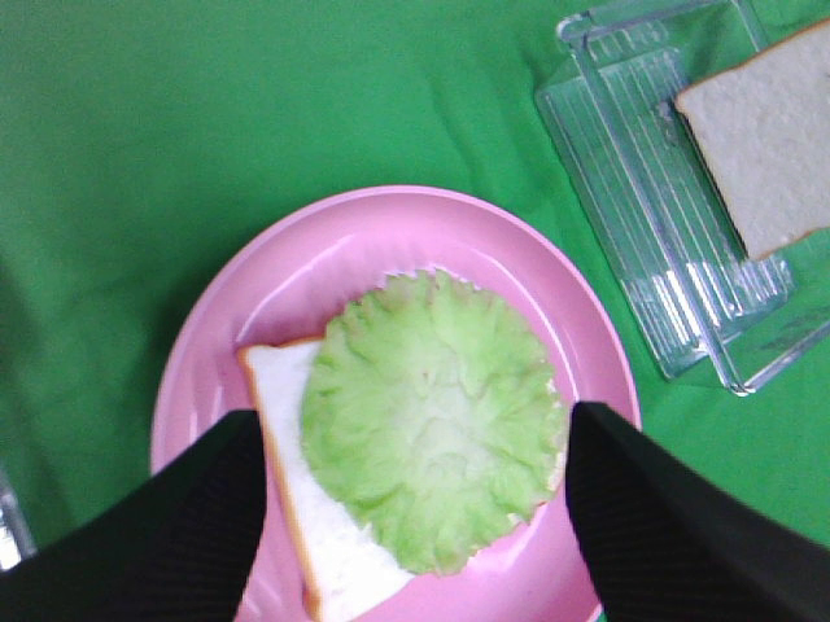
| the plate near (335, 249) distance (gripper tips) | 16.2 centimetres |
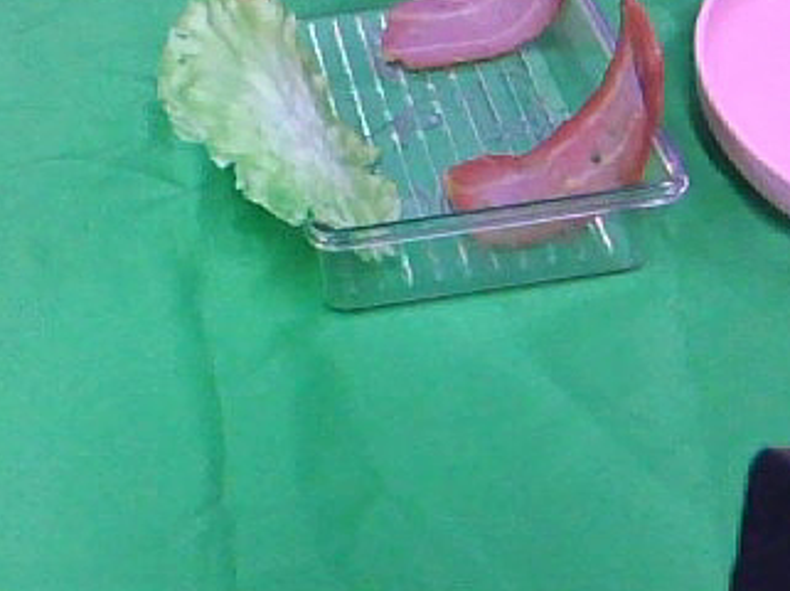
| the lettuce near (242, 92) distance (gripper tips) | 32.7 centimetres |
